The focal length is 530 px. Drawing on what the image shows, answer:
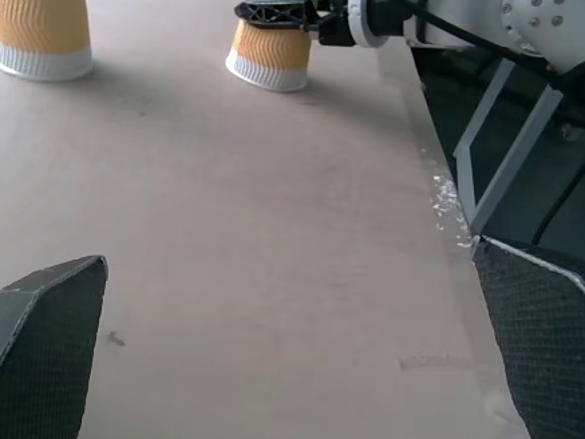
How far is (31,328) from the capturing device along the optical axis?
0.065 meters

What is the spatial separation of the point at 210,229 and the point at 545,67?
235 millimetres

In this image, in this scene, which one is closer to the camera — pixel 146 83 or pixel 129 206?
pixel 129 206

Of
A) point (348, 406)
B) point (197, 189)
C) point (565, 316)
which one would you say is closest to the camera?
point (565, 316)

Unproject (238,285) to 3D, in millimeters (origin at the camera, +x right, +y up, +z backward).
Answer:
(-25, -31, -245)

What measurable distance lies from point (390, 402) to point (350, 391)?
0.017m

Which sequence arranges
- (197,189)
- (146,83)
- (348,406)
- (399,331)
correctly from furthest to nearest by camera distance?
1. (146,83)
2. (197,189)
3. (399,331)
4. (348,406)

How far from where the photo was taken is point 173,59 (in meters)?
0.438

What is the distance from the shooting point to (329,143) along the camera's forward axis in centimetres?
38.7

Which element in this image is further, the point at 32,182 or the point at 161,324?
the point at 32,182

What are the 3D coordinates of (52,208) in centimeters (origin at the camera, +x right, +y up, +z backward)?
(-11.9, 0.6, -25.4)

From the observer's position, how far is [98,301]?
0.095m

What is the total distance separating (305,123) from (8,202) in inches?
8.84

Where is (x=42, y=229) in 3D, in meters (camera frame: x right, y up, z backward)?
(-0.118, -0.005, -0.240)

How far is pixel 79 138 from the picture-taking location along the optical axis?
31.1 centimetres

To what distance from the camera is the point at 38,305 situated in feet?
0.222

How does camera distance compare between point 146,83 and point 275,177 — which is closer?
point 275,177

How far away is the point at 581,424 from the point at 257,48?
0.393 m

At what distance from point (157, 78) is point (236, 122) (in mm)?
79

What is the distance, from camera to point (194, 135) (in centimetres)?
34.8

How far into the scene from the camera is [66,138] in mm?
307

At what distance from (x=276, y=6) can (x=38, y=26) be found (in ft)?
0.552

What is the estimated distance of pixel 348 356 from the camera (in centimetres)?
22.9
